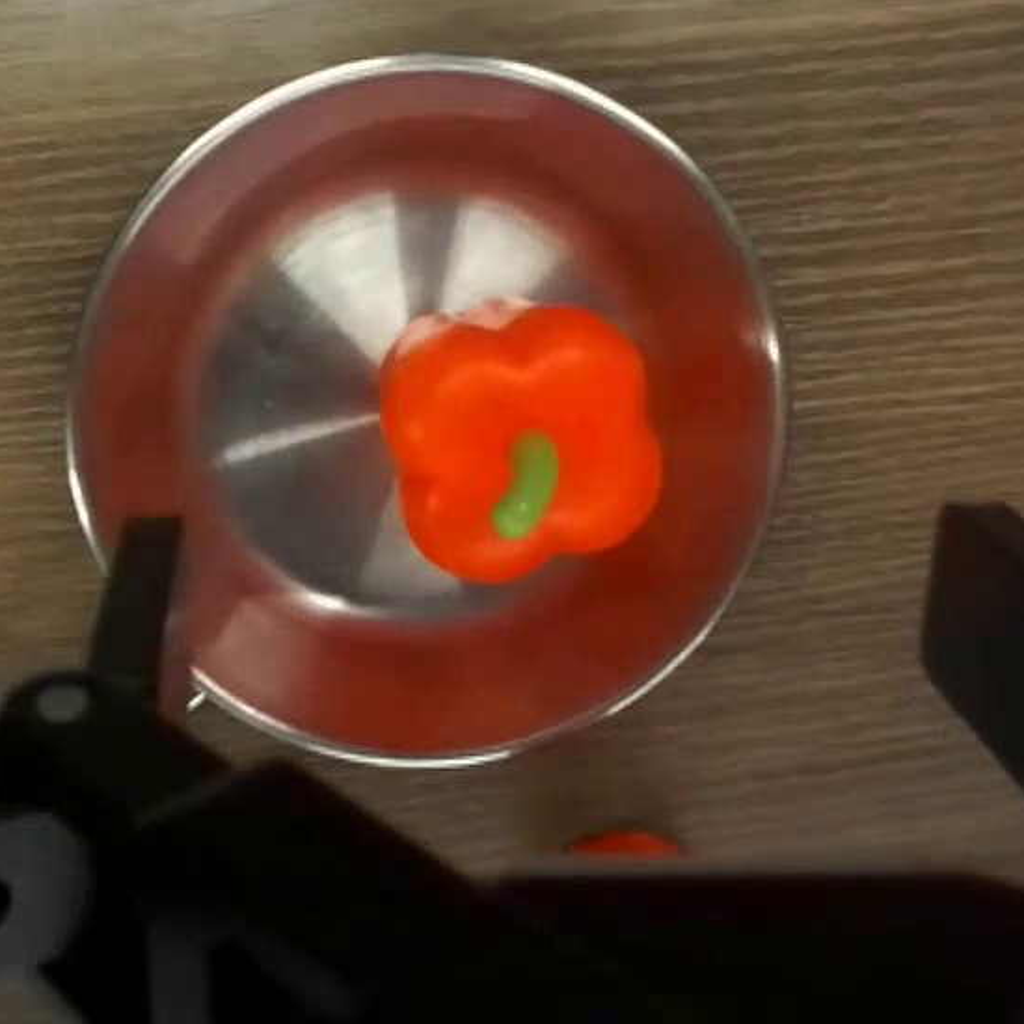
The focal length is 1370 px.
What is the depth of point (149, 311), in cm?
27.2
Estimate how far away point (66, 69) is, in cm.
27.7
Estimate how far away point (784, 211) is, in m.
0.281
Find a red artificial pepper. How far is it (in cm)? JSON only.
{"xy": [522, 444], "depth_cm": 23.2}
